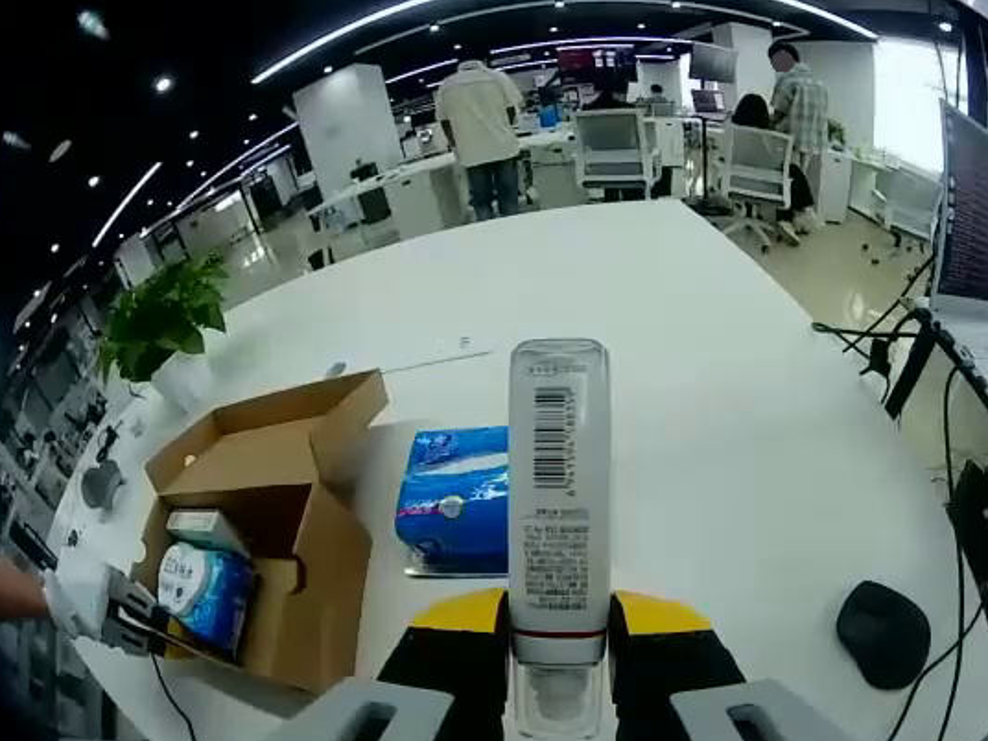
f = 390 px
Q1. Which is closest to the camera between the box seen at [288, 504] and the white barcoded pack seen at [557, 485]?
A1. The white barcoded pack.

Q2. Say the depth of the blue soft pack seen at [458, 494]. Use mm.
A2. 259 millimetres.

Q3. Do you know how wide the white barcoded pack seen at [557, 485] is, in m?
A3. 0.027 metres.

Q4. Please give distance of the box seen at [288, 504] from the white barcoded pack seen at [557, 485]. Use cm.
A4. 27.8 centimetres.

